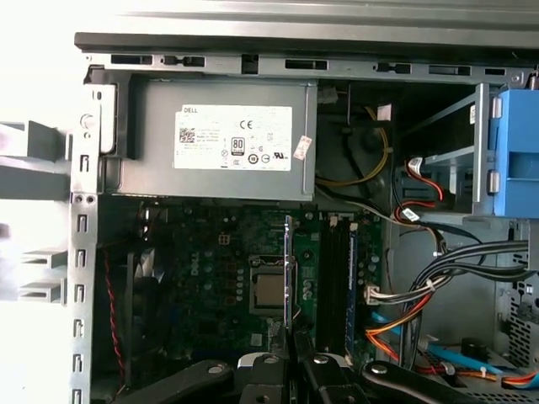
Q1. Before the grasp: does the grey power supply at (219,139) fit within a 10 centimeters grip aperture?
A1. yes

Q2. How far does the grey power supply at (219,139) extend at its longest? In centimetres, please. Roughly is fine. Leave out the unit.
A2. 12

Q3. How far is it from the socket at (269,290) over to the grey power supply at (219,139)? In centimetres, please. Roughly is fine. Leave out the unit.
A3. 19

